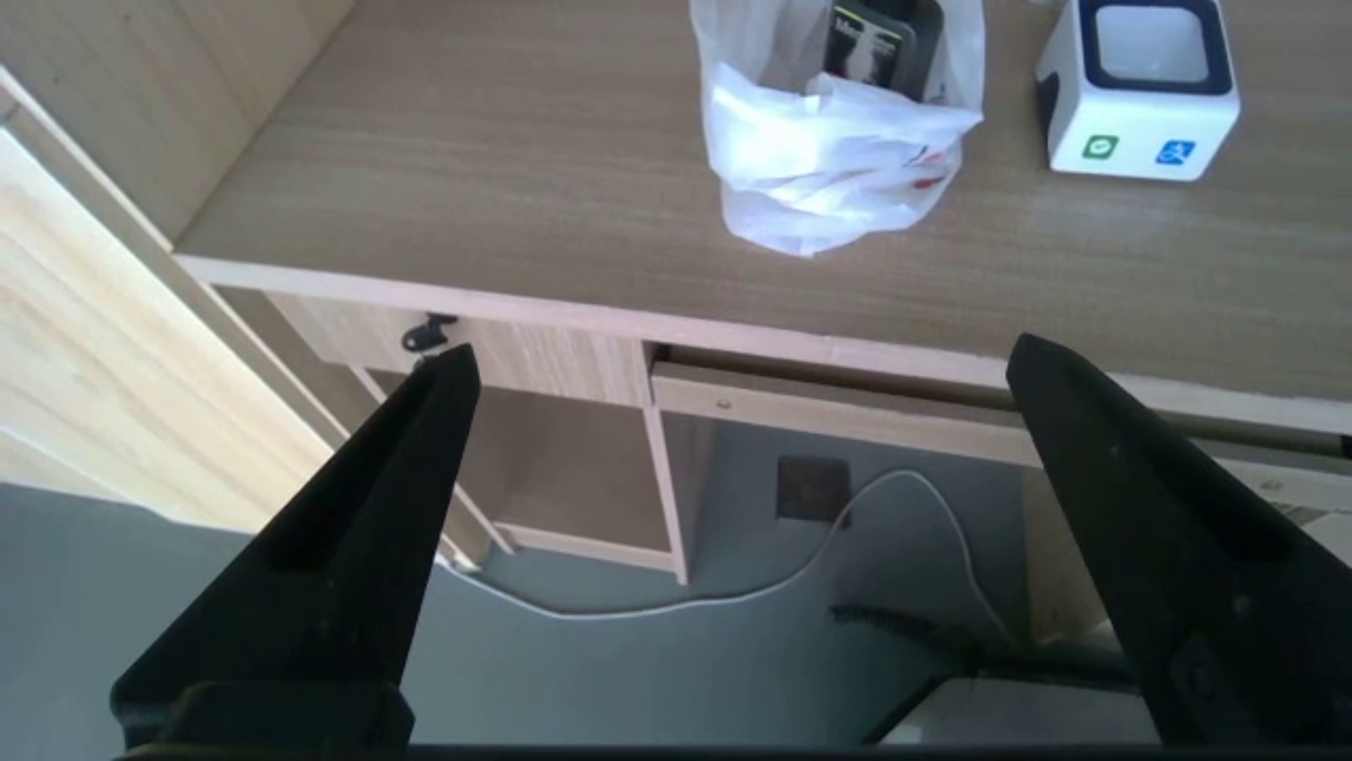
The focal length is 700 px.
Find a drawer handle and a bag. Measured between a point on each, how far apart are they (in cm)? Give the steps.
Drawer handle: at (429, 330), depth: about 43.8 cm
Bag: at (833, 155), depth: about 36.1 cm
Offset across the image: about 25.1 cm
Depth offset = 43.8 - 36.1 = 7.7 cm
Total distance = sqrt(offset across the image^2 + depth offset^2) = sqrt(25.1^2 + 7.7^2) = 26.3 cm
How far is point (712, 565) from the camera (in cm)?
95.4
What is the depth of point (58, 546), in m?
1.030
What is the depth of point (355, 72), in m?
0.518
